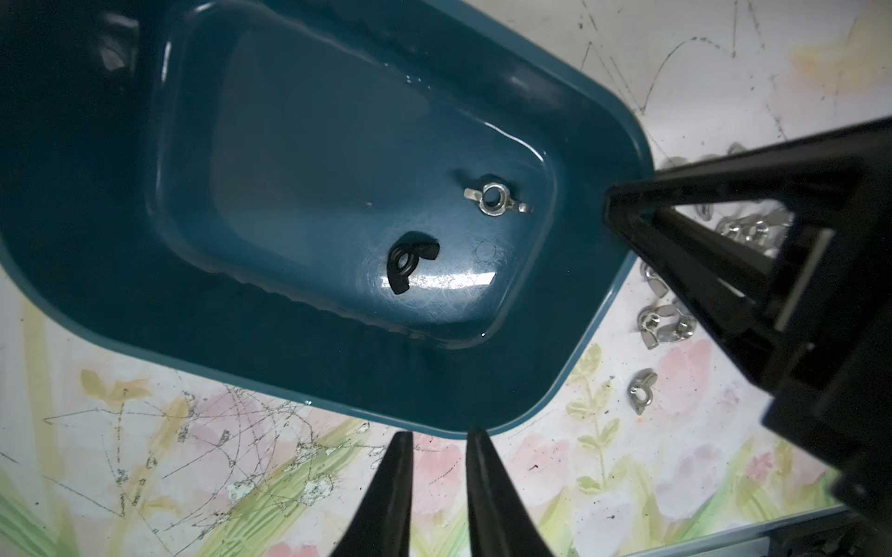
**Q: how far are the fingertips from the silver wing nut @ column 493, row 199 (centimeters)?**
14.4 centimeters

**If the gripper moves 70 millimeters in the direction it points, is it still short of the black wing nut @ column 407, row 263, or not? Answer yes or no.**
yes

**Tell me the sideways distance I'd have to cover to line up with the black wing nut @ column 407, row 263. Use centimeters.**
2.1 centimeters left

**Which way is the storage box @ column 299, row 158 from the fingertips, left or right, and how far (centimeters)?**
8.1 centimeters left

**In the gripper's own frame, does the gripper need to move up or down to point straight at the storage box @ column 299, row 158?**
up

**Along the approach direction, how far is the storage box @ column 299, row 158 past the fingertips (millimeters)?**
125 millimeters

